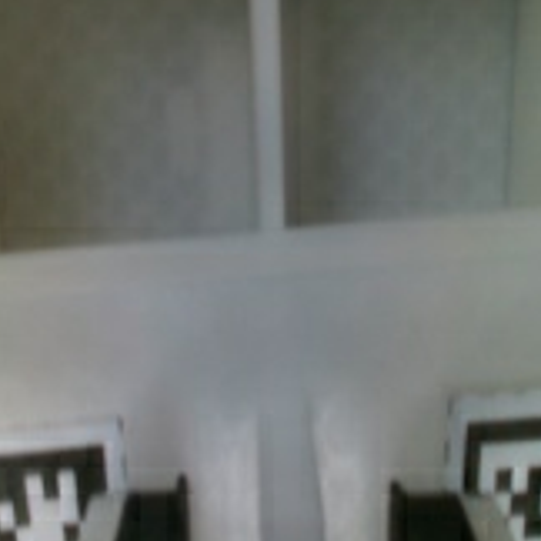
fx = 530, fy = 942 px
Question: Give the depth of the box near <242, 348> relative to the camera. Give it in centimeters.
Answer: 7.3 centimetres

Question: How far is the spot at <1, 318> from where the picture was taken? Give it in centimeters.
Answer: 7.1 centimetres

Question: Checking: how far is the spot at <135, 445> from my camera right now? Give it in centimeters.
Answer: 7.5 centimetres

